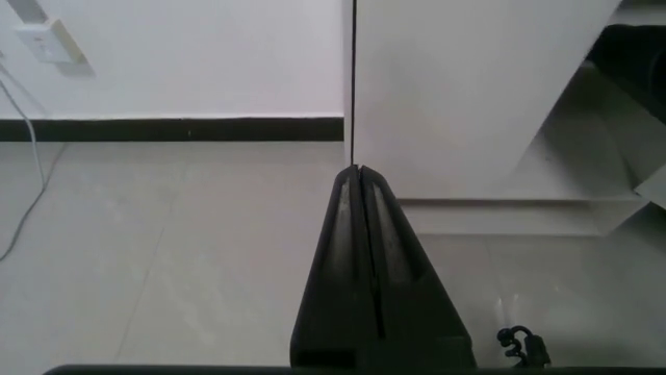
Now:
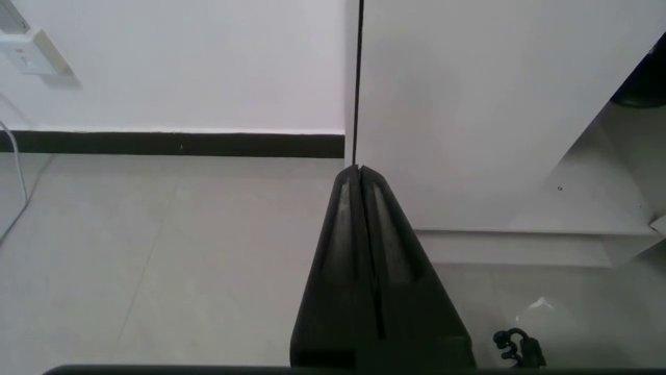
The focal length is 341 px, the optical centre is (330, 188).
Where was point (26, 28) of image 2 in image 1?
[44, 18]
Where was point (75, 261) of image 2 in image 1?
[91, 240]
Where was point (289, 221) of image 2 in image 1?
[293, 199]
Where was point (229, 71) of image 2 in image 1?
[234, 56]
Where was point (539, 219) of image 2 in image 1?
[529, 187]
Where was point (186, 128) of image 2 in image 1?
[194, 114]
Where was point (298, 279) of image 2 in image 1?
[302, 252]
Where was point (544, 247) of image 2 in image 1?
[536, 218]
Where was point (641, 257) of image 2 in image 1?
[628, 224]
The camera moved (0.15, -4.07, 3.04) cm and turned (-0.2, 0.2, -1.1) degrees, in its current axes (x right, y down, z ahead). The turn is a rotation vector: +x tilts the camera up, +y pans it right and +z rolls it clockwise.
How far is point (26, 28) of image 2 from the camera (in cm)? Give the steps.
Match in image 1: (44, 18)
Lens distortion: small
Without the rotation = (44, 18) rotated by (0.2, -0.2, 1.1) degrees = (45, 11)
Shift in x = 45 − 26 = 19 px
Pixels from centre = 45 − 330 = -285 px
Depth = (focal length × move right − pixels from centre × move ahead) ÷ shift = (341 × 0.15 − (-285) × 3.04) ÷ 19 = (51.15 − (-866.4)) ÷ 19 = 917.55 ÷ 19 = 48.3 cm
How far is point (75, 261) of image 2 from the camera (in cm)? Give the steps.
Match in image 1: (91, 240)
Lens distortion: small
Without the rotation = (91, 240) rotated by (0.2, -0.2, 1.1) degrees = (88, 234)
Shift in y = 234 − 261 = -27 px
Pixels from centre = 234 − 188 = 46 px
Depth = (focal length × move down − pixels from centre × move ahead) ÷ shift = (341 × (-4.07) − 46 × 3.04) ÷ (-27) = (-1387.87 − 139.84) ÷ (-27) = -1527.71 ÷ (-27) = 56.6 cm
